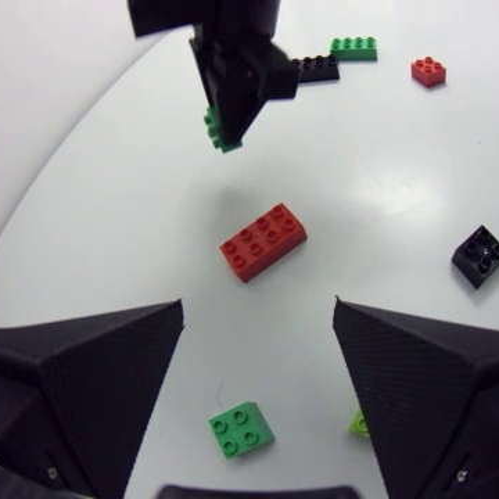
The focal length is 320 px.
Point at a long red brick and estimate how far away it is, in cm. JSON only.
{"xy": [264, 241], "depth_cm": 24.3}
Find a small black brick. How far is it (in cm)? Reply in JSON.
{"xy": [478, 255], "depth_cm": 17.8}
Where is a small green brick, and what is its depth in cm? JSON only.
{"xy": [241, 430], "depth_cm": 17.3}
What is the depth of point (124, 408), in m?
0.061
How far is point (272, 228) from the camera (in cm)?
24.7
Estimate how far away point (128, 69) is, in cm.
64.1
